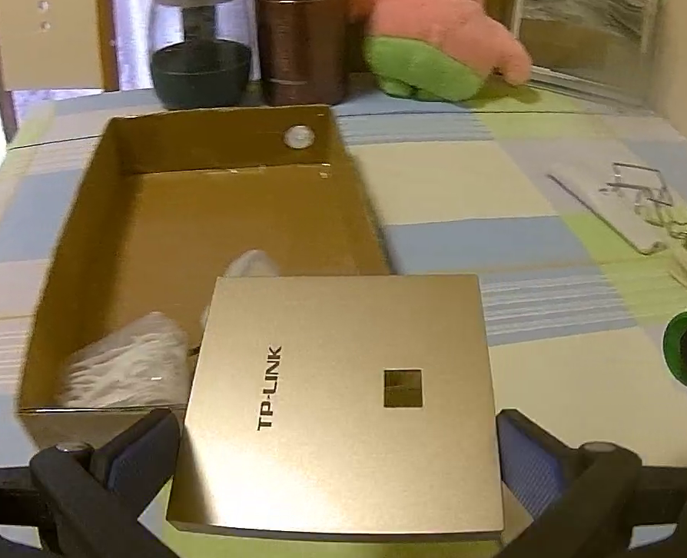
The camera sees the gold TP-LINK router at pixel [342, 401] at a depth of 6.0 in.
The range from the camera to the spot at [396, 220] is 19.4 in.
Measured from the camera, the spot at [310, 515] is 5.3 in away.
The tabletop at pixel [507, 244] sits 18.6 in from the camera.
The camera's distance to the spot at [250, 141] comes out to 21.0 in.
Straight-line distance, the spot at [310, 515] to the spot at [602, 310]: 13.7 in.
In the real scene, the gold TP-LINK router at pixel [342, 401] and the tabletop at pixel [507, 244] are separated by 13.9 in, point to point.
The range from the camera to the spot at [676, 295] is 16.7 in.
